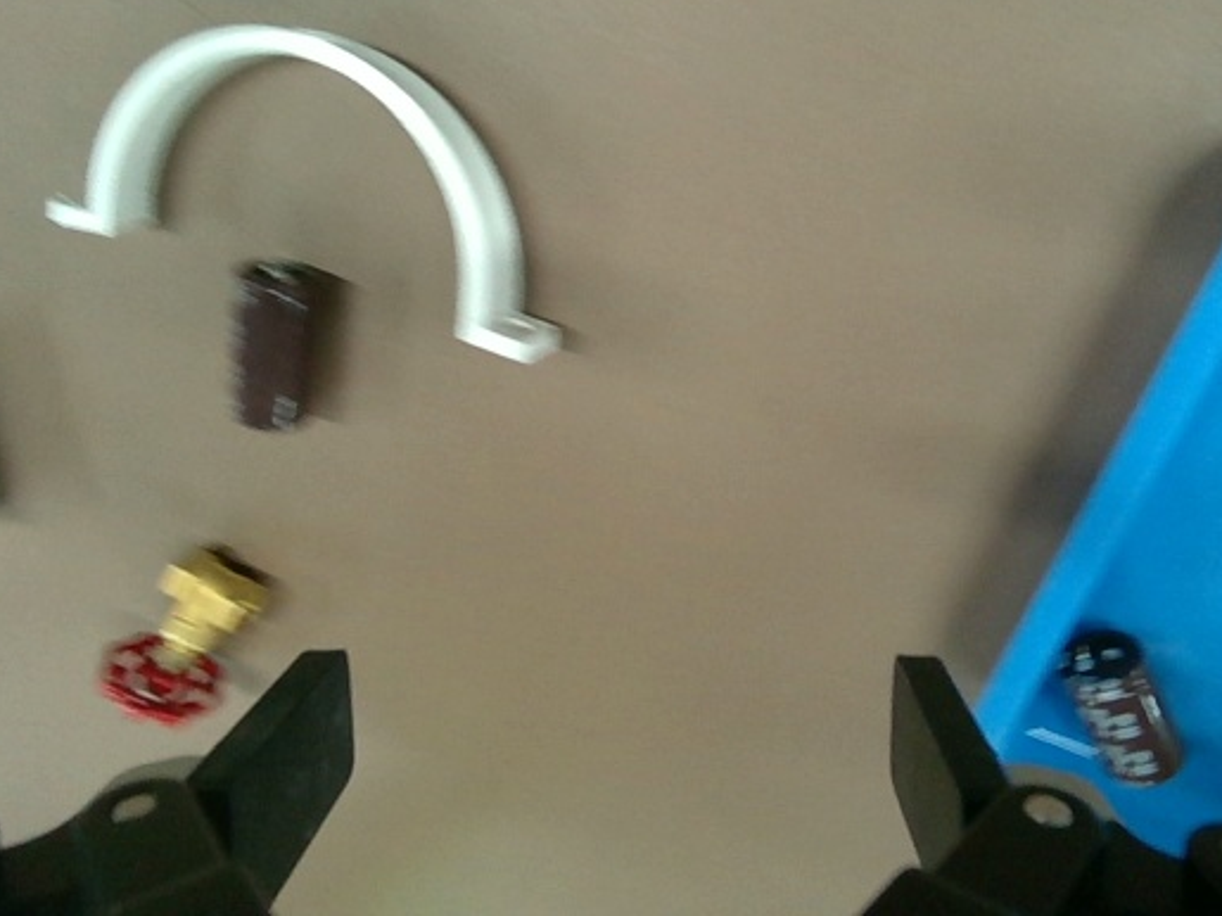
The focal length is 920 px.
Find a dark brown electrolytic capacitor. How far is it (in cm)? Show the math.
Pixel: (278, 293)
Edge pixels: (264, 428), (279, 261)
Span in pixels = √((279 - 264)² + (428 - 261)²) = 168 px
Physical span ≈ 6.5 cm
Depth = focal length · physical span / span in pixels = 920 · 6.5 / 168 = 35.6 cm
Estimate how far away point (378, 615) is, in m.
0.407
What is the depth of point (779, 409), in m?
0.334
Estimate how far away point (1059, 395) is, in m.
0.310
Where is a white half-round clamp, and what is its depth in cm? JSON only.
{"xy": [162, 91], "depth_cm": 32.8}
